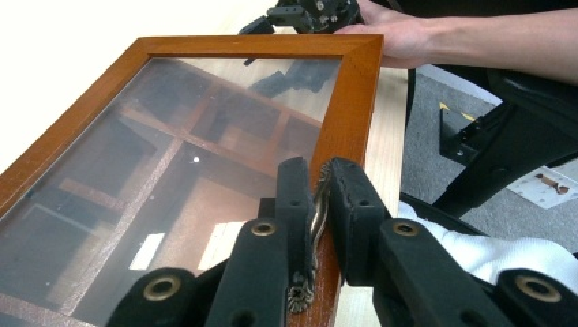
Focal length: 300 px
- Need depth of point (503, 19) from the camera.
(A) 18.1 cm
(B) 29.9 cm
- B
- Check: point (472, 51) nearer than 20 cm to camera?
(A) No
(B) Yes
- A
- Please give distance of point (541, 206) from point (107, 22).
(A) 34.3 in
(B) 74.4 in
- B
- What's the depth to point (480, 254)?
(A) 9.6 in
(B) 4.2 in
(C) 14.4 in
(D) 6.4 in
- C
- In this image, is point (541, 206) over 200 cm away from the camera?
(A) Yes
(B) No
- B
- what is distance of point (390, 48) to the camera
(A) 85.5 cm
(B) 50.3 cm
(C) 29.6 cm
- C
